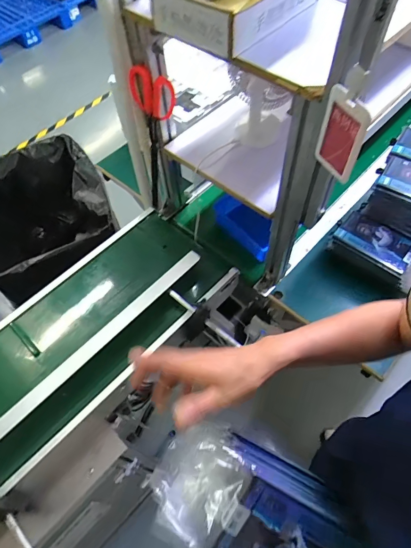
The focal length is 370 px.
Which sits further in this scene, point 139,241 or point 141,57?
point 139,241

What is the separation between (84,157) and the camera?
131.1 centimetres

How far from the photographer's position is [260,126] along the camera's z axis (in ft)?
2.698

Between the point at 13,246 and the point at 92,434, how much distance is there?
3.319ft

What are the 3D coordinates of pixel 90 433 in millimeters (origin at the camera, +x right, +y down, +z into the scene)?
(-229, 318, 739)

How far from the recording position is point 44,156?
54.78 inches

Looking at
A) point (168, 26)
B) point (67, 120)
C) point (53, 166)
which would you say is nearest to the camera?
point (168, 26)

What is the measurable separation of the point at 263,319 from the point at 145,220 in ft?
1.341

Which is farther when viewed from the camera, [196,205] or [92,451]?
[196,205]

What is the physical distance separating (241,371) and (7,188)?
135.1 centimetres

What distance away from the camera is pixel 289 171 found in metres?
0.630

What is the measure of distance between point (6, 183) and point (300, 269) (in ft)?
3.749

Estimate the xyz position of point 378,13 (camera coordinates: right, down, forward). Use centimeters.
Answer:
(16.2, -24.4, 34.6)

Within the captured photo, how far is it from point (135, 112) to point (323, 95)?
435 mm

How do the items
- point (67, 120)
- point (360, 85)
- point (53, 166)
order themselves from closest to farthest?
point (360, 85), point (53, 166), point (67, 120)

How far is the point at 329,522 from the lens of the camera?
1.223 feet

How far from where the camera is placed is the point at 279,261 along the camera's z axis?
0.831m

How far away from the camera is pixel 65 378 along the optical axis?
70.0cm

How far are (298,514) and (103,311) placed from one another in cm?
55.0

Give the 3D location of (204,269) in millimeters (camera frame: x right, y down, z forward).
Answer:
(-2, -11, 851)

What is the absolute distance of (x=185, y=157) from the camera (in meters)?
0.885

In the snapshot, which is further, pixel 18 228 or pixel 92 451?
pixel 18 228

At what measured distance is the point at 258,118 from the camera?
0.808m
